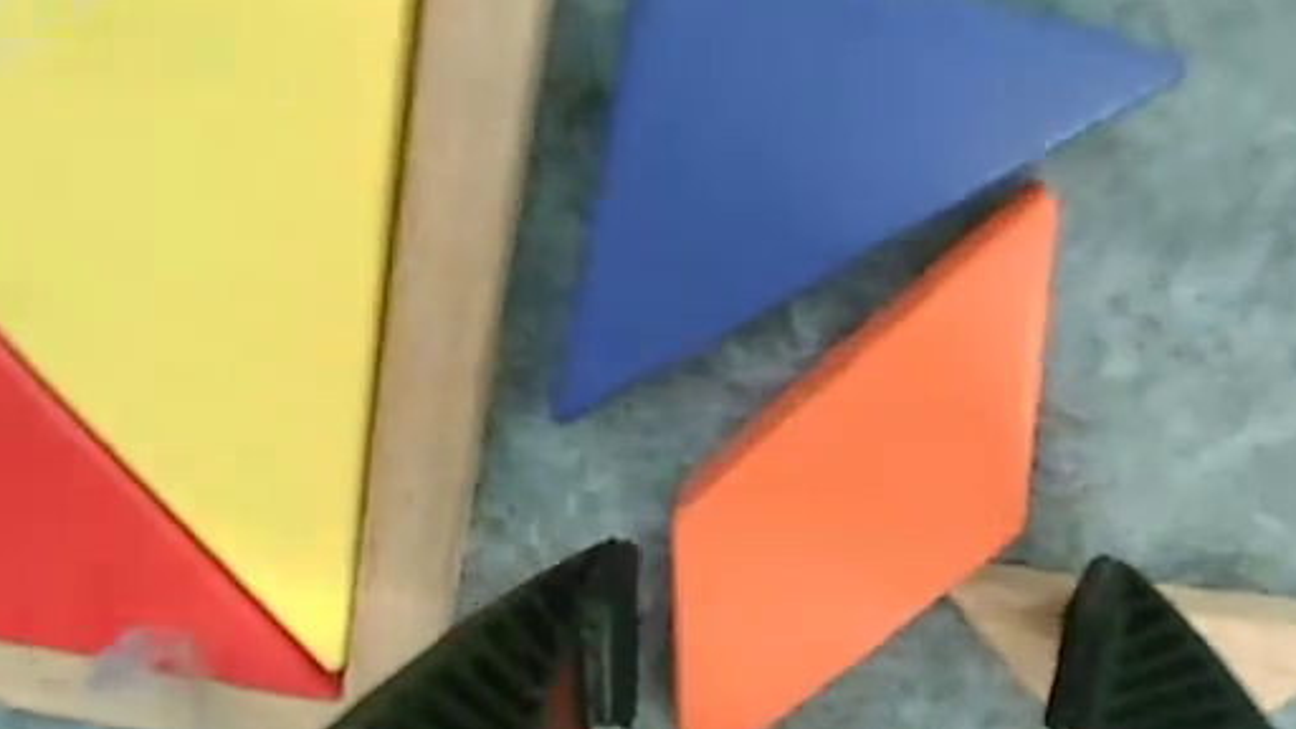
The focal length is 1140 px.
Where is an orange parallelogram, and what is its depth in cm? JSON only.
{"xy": [872, 477], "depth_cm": 11.1}
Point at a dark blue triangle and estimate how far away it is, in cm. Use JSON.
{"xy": [808, 145], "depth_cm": 10.0}
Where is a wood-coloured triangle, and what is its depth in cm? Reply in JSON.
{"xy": [1269, 644], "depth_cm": 12.0}
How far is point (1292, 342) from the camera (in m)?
0.114
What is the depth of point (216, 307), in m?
0.106
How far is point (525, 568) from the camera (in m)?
0.128
